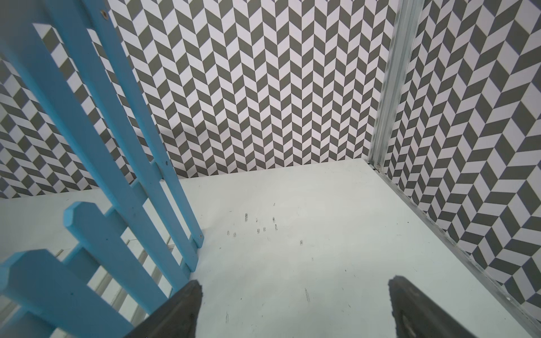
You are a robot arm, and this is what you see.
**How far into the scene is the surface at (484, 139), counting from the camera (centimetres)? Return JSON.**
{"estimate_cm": 27.2}

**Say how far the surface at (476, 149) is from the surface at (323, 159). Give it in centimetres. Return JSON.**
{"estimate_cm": 30.0}

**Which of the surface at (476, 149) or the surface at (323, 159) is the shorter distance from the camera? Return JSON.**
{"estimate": "surface at (476, 149)"}

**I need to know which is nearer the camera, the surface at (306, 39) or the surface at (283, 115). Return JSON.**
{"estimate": "surface at (306, 39)"}

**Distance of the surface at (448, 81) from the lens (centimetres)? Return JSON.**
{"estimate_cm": 31.5}

